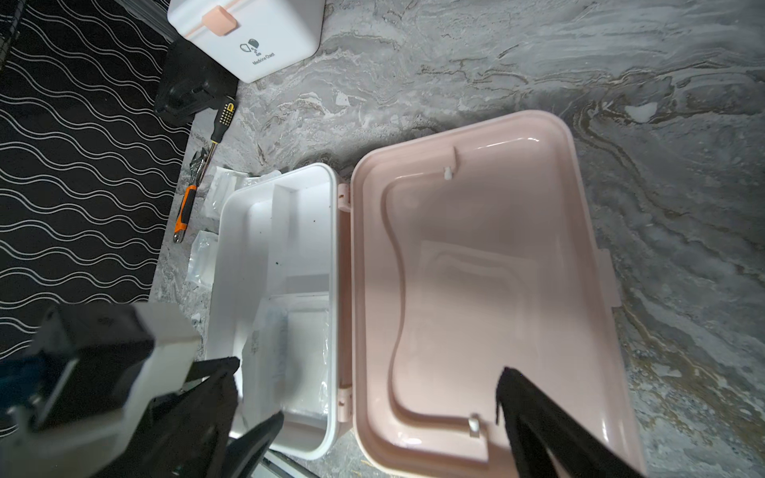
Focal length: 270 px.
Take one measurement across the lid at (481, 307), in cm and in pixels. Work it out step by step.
Physical size ≈ 16.9 cm
Endpoints: (354, 328), (613, 286)
Apparent size = sqrt((613 - 354)^2 + (328 - 286)^2) = 262 px
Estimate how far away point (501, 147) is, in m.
0.21
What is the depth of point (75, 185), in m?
0.55
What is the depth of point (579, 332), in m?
0.17
